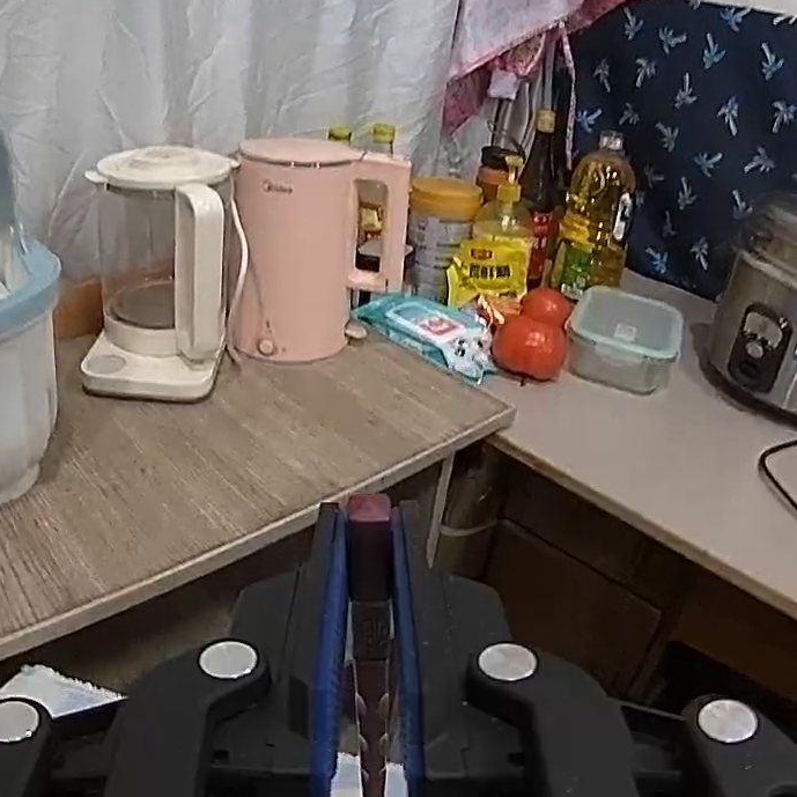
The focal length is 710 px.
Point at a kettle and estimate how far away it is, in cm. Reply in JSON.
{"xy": [294, 189], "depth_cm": 72.3}
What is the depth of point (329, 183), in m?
0.733
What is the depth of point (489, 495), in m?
0.941
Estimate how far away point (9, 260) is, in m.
0.547
